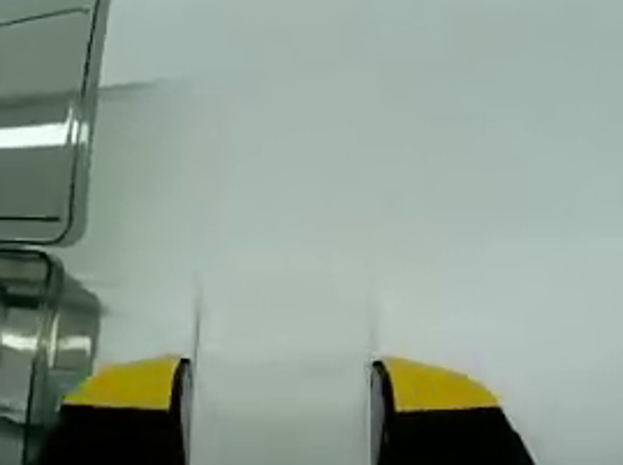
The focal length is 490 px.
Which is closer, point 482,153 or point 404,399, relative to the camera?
point 404,399

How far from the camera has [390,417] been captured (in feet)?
0.296

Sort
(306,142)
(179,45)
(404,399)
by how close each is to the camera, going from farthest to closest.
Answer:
1. (179,45)
2. (306,142)
3. (404,399)

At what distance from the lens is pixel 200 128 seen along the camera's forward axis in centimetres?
22.5

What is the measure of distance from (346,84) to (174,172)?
94 millimetres

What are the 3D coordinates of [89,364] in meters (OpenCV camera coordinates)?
(-0.086, 0.056, 0.175)

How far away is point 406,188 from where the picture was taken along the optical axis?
8.18 inches

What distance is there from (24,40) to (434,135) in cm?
19.1

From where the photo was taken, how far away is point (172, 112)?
230 mm

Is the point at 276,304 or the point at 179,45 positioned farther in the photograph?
the point at 179,45

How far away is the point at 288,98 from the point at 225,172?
0.049 meters

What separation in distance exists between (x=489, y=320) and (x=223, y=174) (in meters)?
0.130

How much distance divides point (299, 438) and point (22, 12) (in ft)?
0.700

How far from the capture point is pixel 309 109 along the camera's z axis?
0.745ft

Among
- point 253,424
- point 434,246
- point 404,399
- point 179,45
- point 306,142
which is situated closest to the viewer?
point 404,399

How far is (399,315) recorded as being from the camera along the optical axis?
0.186m

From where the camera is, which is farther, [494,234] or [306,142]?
[306,142]

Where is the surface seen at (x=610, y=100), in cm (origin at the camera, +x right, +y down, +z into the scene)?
(16.4, -6.3, 22.3)

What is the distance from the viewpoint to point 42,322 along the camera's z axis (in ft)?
0.463

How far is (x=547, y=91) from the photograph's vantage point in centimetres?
22.6

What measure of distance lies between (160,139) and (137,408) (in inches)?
6.54

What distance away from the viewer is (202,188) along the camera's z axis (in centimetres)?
21.2

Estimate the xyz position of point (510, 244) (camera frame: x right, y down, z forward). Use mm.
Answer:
(84, 7, 195)
